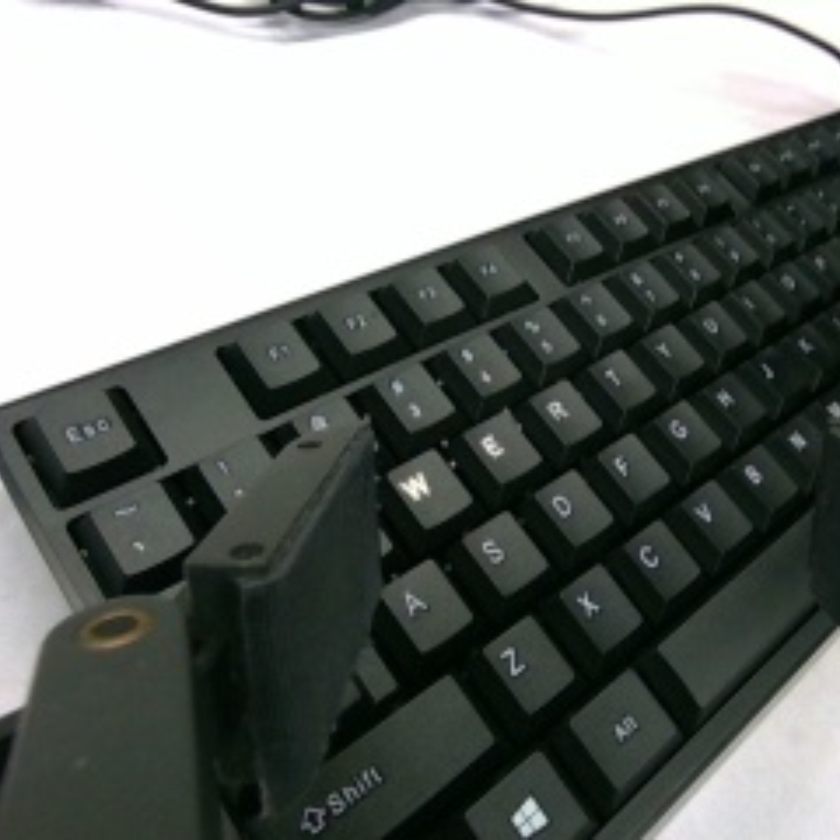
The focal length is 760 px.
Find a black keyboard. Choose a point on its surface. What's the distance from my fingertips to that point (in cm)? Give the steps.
Where the fingertips would meet: pixel (600, 470), depth ≈ 11.4 cm
Black keyboard: pixel (603, 365), depth ≈ 18.1 cm
Forward = object depth - fingertip depth = 18.1 - 11.4 = 6.7 cm
Right of the fingertips ≈ 0.7 cm
Down from the fingertips ≈ -2.0 cm
Straight-line distance = √(forward² + right² + down²) = √(6.7² + 0.7² + (-2.0)²) = 7.0 cm
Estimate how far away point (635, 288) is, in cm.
20.0
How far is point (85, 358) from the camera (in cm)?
16.6
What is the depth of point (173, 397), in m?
0.147
